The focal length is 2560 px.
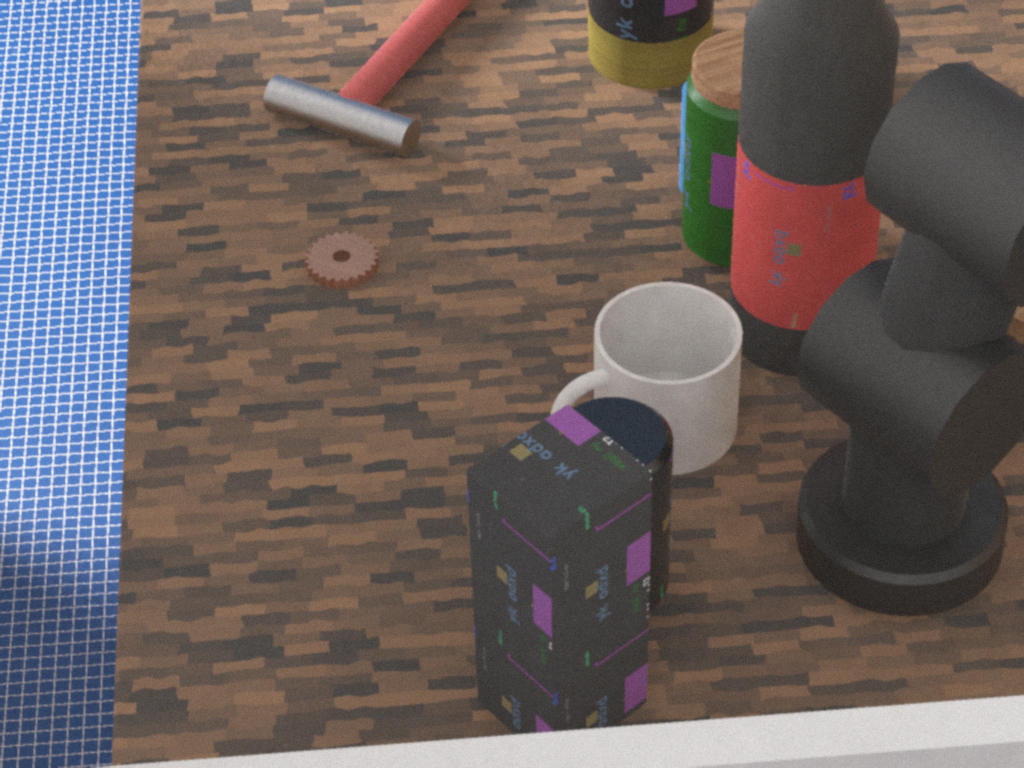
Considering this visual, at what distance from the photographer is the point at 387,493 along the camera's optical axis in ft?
4.992

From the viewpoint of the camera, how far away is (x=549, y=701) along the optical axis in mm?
1336

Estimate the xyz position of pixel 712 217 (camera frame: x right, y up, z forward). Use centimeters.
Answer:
(12.7, 10.6, 162.4)

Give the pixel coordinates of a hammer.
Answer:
(368, 87)

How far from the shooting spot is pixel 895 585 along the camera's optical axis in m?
1.423

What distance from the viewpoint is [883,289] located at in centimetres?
137.3

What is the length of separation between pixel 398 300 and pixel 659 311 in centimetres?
18.7

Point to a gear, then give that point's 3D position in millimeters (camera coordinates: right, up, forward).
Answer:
(347, 270), at (-106, 73, 1649)

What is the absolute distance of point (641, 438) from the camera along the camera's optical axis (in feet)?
4.528

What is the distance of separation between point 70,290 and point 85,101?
323 mm

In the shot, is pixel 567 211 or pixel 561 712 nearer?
pixel 561 712

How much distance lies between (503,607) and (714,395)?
0.235 m

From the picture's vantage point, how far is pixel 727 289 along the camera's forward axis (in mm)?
1641

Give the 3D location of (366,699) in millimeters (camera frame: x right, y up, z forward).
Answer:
(-80, -174, 1413)

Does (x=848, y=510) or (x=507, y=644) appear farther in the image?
(x=848, y=510)

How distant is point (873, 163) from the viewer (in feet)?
4.348

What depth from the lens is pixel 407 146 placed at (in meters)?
1.733

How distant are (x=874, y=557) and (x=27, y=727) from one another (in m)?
1.119

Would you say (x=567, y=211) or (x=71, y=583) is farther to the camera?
(x=71, y=583)
